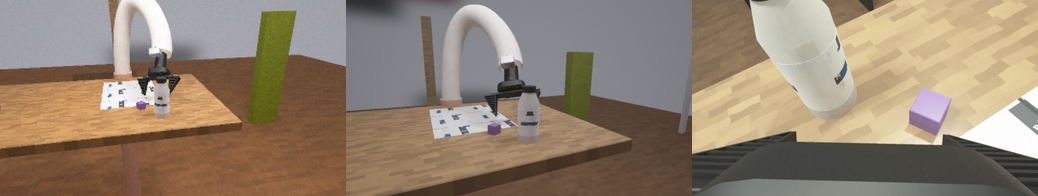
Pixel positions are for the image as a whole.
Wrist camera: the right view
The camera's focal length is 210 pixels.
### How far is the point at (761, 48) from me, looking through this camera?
159.1 centimeters

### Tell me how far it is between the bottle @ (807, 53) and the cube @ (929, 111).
9.0 centimeters

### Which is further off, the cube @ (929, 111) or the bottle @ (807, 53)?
the cube

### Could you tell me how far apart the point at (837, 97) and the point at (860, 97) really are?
3.3 centimeters

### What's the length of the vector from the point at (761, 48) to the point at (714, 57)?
37.3 centimeters

